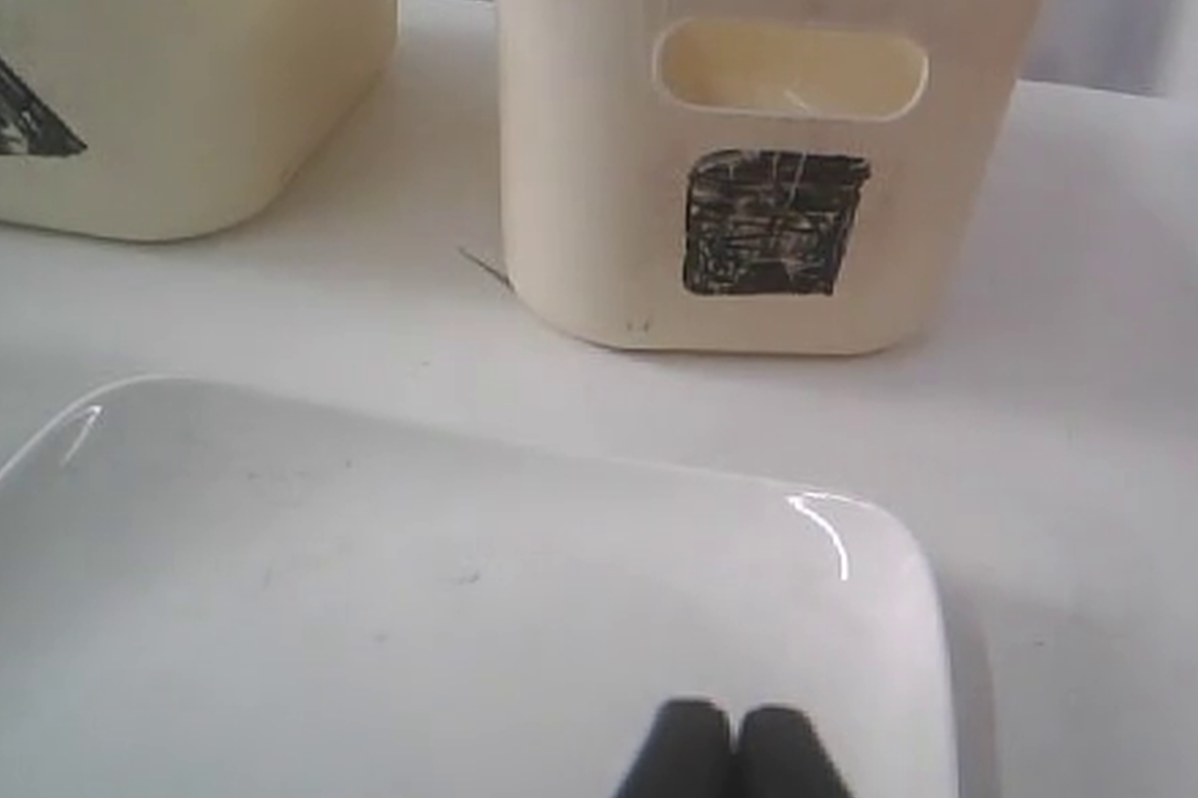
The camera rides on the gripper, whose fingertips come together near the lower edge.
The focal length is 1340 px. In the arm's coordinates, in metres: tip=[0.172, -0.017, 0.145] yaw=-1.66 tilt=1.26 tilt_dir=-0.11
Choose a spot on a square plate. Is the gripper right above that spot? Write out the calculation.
Square plate: at (276, 736)
Spot straight below the gripper: below the image
Offset right in the image ≈ -0.088 m
Offset up in the image ≈ 0.120 m
Image right, in the arm's axes = (cos(yaw), sin(yaw)) = (cos(-1.66), sin(-1.66)) = (-0.089, -0.996)
Image up, in the arm's axes = (-sin(yaw), cos(yaw)) = (0.996, -0.089)
Move = offset right * image right + offset up * image up = -0.088 * (-0.089, -0.996) + 0.120 * (0.996, -0.089) = (0.127, 0.077) m
Target = tip + move = (0.172, -0.017) + (0.127, 0.077) = (0.299, 0.060) m
Distance to move = sqrt(0.127^2 + 0.077^2) = 0.149 m
Lined up (within 0.02 m)? 0.149 >= 0.02, so no
